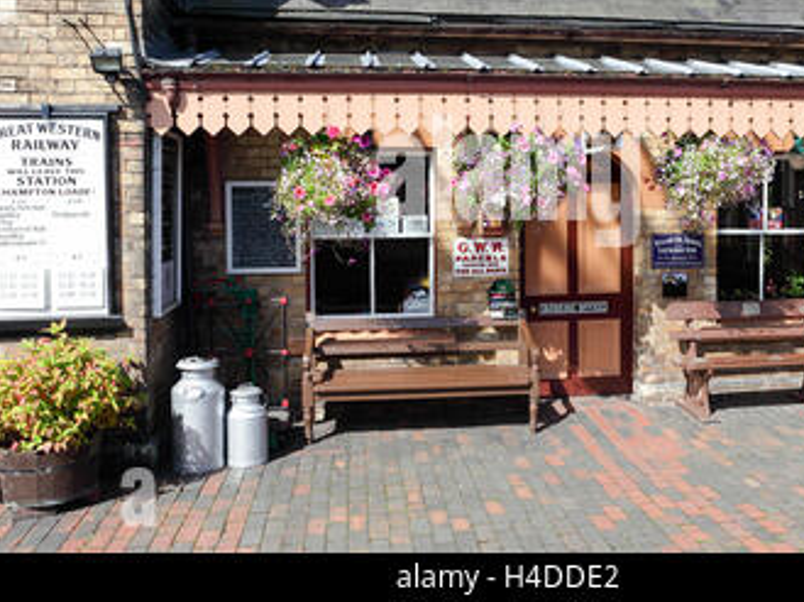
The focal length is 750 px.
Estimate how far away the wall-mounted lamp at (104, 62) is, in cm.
566.8
